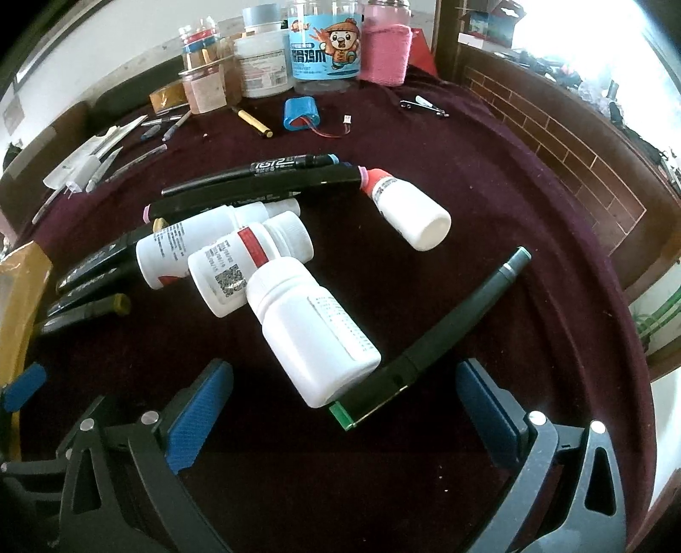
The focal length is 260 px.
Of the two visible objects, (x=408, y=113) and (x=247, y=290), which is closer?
(x=247, y=290)

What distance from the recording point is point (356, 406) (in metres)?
0.087

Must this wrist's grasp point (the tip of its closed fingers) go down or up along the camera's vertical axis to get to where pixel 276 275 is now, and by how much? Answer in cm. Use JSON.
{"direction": "up", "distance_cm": 4.1}

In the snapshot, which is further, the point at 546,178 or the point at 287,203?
the point at 546,178

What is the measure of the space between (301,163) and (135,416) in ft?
0.576

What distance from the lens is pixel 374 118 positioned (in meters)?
0.235

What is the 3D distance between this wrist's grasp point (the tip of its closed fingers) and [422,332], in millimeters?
41

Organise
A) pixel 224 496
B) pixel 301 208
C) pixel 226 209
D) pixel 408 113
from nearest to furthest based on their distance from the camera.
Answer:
1. pixel 224 496
2. pixel 226 209
3. pixel 301 208
4. pixel 408 113

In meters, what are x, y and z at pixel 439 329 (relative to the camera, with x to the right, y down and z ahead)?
(0.042, 0.018, 0.106)

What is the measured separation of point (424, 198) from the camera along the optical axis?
0.131 m

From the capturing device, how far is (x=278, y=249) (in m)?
0.108

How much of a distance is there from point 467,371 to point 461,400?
1.4cm

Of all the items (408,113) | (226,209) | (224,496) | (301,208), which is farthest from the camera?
(408,113)

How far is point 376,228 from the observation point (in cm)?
15.3

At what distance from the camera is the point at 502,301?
0.416 ft

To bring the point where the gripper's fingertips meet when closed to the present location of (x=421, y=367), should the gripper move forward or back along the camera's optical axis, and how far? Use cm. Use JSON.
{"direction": "back", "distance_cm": 3.3}

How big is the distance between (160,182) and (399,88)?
12.83 inches

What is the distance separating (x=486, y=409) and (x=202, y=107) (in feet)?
1.386

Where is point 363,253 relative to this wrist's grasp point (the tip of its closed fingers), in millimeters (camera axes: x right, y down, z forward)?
(11, -56, 14)

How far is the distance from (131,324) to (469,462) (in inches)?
7.61

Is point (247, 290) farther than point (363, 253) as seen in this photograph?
No

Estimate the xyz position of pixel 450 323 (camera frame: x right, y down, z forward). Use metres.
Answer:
(0.048, 0.015, 0.108)

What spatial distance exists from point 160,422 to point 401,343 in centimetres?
10.3

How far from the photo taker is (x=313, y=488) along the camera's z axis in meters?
0.083

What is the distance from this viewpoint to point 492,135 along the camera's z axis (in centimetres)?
21.4

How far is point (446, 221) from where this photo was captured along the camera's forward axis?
12.7 cm

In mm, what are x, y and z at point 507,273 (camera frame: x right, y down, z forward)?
(90, -8, 122)
